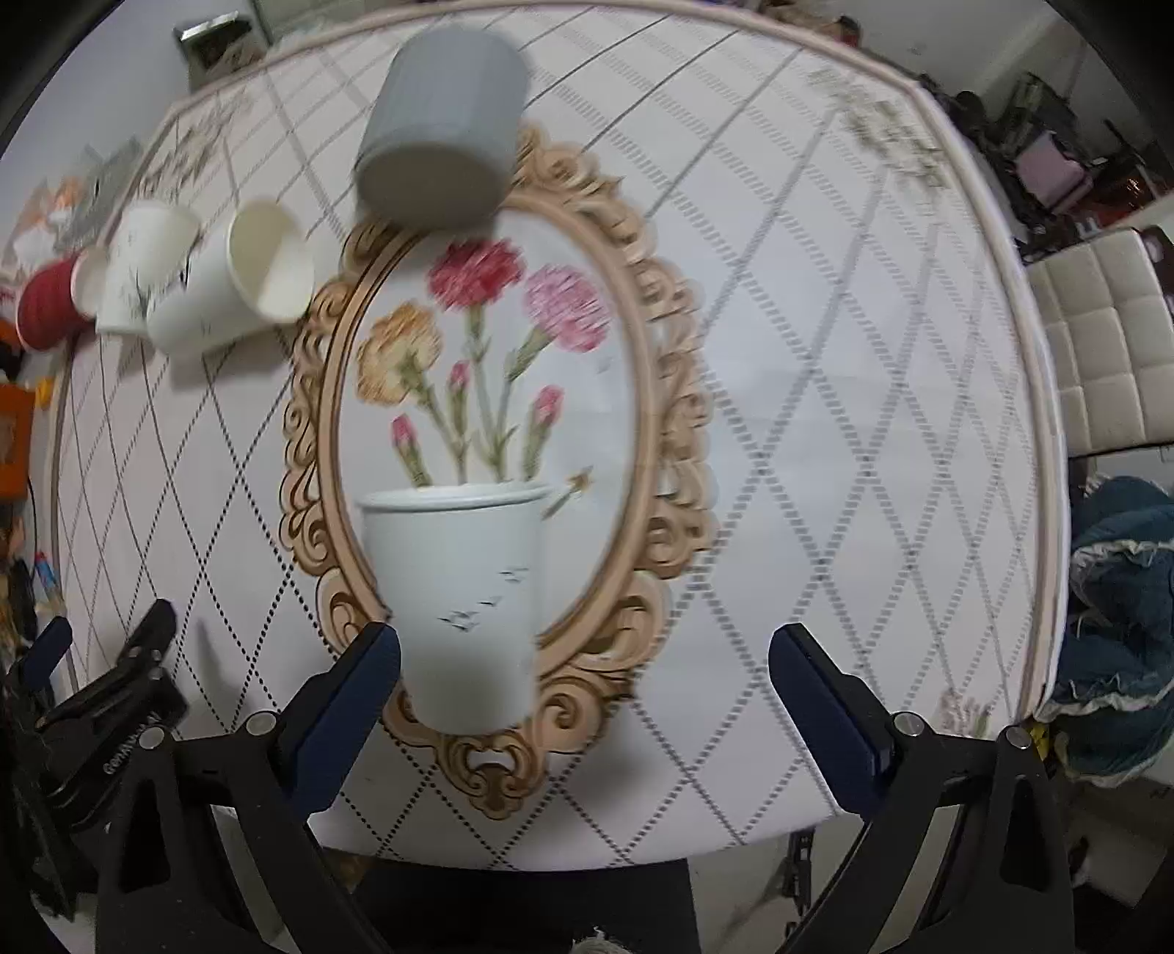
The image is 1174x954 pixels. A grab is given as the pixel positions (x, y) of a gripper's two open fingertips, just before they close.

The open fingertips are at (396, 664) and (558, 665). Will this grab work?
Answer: Yes

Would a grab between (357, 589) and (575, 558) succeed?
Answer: Yes

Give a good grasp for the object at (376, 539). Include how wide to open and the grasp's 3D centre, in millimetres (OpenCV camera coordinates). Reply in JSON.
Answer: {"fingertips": [[372, 613], [564, 608]], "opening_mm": 76, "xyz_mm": [-45, 43, 163]}

